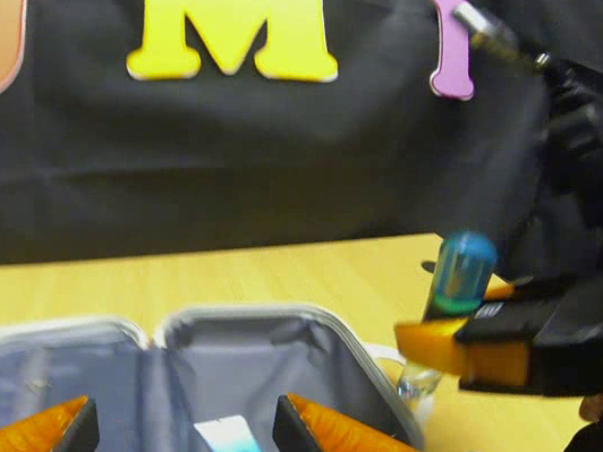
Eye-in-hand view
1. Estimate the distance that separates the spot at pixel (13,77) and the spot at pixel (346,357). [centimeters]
61.4 cm
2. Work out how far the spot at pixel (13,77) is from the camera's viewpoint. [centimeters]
35.8 cm
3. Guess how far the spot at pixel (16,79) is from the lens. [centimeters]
36.2 cm
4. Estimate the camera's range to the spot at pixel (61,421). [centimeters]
8.9 cm
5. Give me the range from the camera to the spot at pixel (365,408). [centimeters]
29.5 cm
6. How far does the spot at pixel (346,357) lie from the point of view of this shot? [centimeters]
35.2 cm
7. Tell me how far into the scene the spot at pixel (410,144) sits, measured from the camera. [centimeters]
67.9 cm
